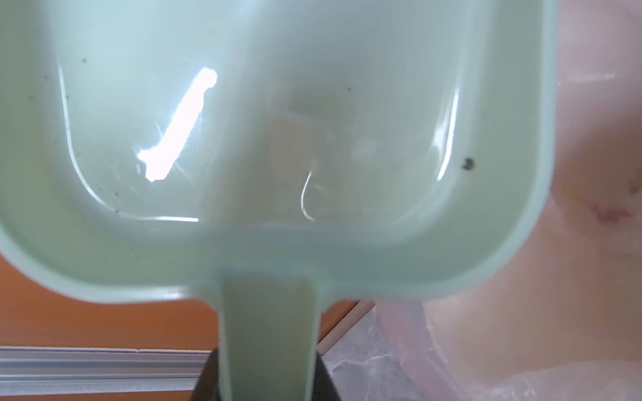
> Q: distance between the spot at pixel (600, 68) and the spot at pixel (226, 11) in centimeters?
25.0cm
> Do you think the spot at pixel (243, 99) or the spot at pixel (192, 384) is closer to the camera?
The spot at pixel (243, 99)
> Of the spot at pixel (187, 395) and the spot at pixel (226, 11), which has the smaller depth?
The spot at pixel (226, 11)
